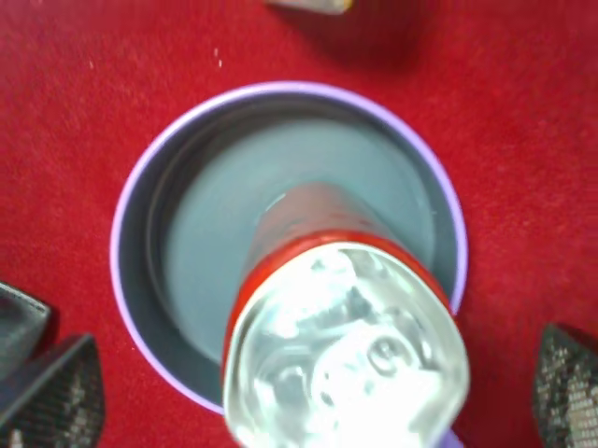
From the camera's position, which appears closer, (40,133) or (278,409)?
(278,409)

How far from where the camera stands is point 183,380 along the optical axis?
0.246 metres

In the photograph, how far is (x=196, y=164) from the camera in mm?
258

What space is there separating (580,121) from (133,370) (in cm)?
24.2

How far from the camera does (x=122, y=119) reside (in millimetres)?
256

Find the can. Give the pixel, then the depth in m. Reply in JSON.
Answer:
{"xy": [346, 345], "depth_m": 0.117}

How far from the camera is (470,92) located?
0.844 feet

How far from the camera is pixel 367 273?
0.116m

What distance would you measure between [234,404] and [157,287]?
15.1 centimetres

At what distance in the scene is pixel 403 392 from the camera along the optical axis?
0.119m

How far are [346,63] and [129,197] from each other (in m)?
0.110

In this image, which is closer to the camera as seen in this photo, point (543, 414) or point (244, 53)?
point (543, 414)

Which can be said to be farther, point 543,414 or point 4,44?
point 4,44

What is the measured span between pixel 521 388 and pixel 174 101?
0.722 ft

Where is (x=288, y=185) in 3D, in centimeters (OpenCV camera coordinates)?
(-0.6, -1.9, 26.2)

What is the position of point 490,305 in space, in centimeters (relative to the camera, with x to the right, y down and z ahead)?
(9.2, 3.9, 28.0)

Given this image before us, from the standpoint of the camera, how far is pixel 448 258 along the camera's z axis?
0.251 metres

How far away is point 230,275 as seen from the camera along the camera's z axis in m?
0.271
